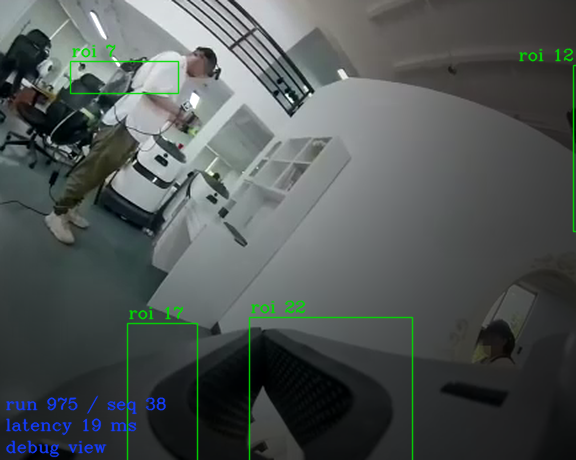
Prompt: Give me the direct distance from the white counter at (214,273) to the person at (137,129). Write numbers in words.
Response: One hundred eleven centimetres.

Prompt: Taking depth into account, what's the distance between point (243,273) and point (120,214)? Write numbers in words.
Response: One hundred sixty-seven centimetres.

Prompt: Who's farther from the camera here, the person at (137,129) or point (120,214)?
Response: Point (120,214).

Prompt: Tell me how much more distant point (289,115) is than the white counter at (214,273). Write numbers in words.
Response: Two hundred five centimetres.

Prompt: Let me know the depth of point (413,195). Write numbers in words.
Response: One hundred twelve centimetres.

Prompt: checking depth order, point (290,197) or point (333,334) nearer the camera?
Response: Point (333,334).

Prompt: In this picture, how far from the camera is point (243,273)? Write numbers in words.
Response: One hundred forty-nine centimetres.

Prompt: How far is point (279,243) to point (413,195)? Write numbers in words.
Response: Ninety-nine centimetres.

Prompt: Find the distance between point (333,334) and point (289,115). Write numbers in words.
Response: Three hundred sixty-one centimetres.

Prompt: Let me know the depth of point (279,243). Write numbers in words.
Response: One hundred fifty-six centimetres.

